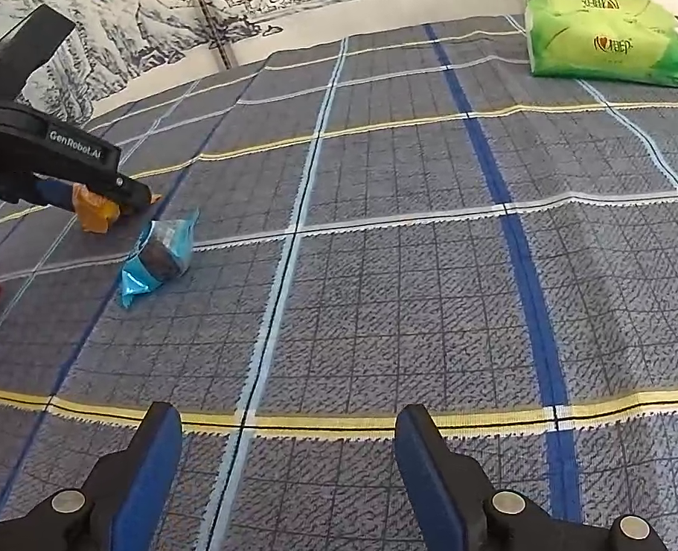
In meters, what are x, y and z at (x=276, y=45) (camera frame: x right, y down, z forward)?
(-0.091, -0.368, 0.658)

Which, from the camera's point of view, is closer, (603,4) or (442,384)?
(442,384)

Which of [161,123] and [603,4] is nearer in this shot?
[603,4]

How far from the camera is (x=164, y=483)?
0.282 feet

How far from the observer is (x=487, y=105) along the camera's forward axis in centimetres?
29.0

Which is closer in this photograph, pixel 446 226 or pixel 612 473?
pixel 612 473

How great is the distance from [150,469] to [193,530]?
0.061 meters

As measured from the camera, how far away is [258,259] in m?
0.221

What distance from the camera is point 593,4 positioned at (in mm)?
277

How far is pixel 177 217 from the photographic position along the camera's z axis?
27.5 centimetres

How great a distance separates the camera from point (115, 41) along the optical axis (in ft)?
2.116

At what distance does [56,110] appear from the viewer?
2.364 feet

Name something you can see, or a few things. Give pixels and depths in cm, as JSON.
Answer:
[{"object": "orange packet", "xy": [98, 214], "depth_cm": 27.2}, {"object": "blue snack packet", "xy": [159, 258], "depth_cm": 20.7}, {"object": "green tissue pack", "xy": [608, 38], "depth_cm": 26.4}]

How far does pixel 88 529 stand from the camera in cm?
6.0

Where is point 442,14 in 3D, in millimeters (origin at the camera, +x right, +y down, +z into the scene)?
(163, -387, 591)

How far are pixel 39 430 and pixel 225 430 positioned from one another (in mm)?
99

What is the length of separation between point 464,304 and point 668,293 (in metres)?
0.086

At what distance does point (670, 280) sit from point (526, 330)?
0.231 ft
